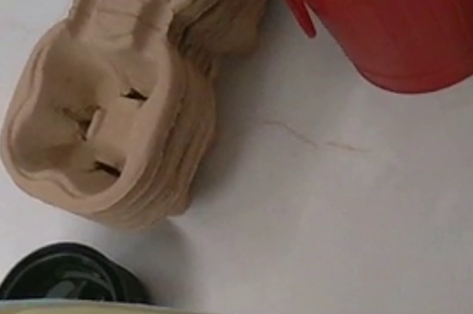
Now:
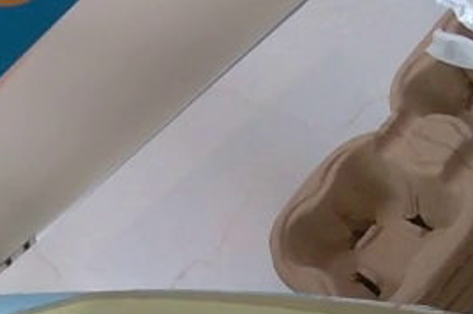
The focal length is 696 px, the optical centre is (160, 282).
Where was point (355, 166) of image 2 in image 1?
[59, 58]
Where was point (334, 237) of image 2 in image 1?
[64, 133]
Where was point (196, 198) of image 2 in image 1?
out of view
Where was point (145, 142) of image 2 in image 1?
out of view
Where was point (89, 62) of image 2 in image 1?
out of view
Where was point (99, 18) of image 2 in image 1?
out of view
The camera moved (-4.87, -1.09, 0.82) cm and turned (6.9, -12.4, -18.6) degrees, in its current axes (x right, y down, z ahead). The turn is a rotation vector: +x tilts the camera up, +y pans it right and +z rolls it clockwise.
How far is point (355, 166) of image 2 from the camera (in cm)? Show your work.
In image 1: (59, 58)
Lens distortion: small
Corrected for the turn = (59, 58) rotated by (-6.9, 12.4, 18.6) degrees = (270, 150)
Shift in x = 270 - 355 = -85 px
Pixels from centre = 270 - 160 = 110 px
Depth = (focal length × move right - pixels from centre × move ahead) / shift = (696 × (-4.87) - 110 × 0.82) / (-85) = (-3389.52 - 90.2) / (-85) = -3479.72 / (-85) = 40.9 cm
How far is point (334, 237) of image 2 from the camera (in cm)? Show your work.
In image 1: (64, 133)
Lens distortion: small
Corrected for the turn = (64, 133) rotated by (-6.9, 12.4, 18.6) degrees = (251, 220)
Shift in x = 251 - 334 = -83 px
Pixels from centre = 251 - 160 = 91 px
Depth = (focal length × move right - pixels from centre × move ahead) / shift = (696 × (-4.87) - 91 × 0.82) / (-83) = (-3389.52 - 74.62) / (-83) = -3464.14 / (-83) = 41.7 cm
